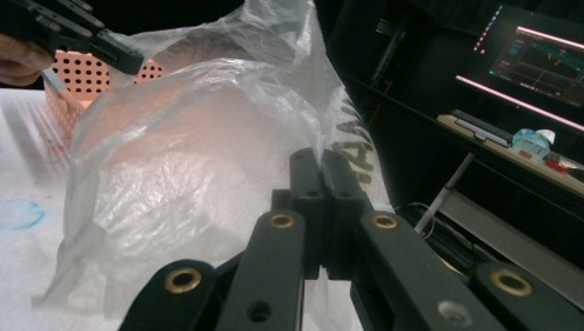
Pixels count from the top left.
- From this vantage point, how far off is the basket at x=83, y=79 (mm)? Just the number.
= 487
- What is the depth value of the spot at x=463, y=167 (mm)? Just the number.
= 1475
- Determine the distance from the basket at x=83, y=79 to the spot at x=21, y=259. I need it in mm. Just the number.
= 340
- How far does the camera sit from the spot at x=466, y=199 (mm)? Just the number.
= 1522
